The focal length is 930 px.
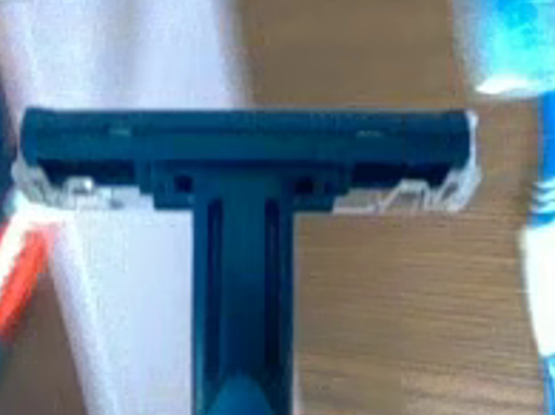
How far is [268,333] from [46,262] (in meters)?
0.283

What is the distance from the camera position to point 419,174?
90 mm

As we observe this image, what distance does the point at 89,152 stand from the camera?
0.269 feet

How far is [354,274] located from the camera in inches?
11.62

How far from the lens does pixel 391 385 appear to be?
0.303m

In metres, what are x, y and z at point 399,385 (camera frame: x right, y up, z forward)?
(0.038, -0.056, 0.301)

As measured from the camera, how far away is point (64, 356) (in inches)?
14.63

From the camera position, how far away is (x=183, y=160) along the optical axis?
83mm

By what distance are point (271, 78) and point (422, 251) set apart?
0.228ft

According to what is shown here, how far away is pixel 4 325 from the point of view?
36.9cm

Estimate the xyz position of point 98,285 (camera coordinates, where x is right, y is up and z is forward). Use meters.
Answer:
(-0.045, -0.019, 0.230)

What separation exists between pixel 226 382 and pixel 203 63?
0.198 m

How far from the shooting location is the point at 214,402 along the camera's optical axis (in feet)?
0.272

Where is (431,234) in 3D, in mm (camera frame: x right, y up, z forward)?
(45, -8, 277)

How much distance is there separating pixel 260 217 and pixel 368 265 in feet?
0.690

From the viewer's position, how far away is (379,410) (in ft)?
1.013

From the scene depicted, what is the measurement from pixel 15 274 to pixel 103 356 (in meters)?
0.125
